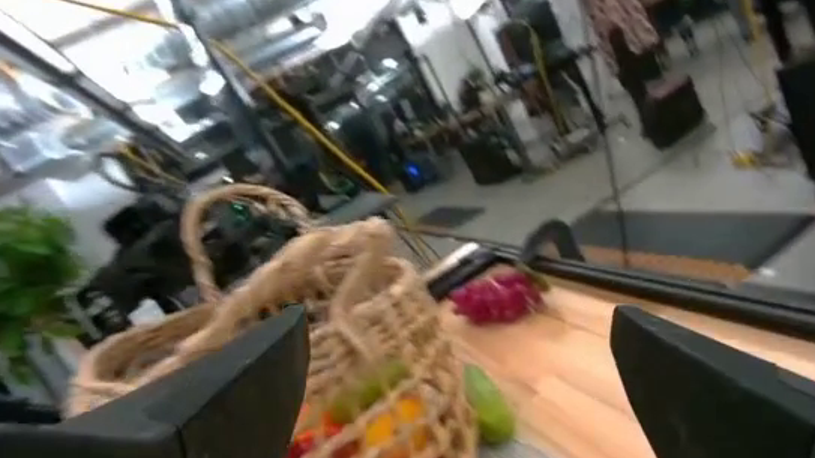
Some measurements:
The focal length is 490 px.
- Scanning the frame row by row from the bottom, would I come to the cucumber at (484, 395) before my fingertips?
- yes
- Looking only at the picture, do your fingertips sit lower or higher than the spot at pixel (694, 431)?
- higher
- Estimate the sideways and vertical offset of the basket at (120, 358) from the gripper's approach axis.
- left 26.5 cm and down 17.7 cm
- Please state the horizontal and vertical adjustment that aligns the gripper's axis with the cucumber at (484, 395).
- right 4.1 cm and down 22.4 cm
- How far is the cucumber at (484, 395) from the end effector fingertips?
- roughly 34.4 cm
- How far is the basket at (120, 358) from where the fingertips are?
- roughly 40.1 cm
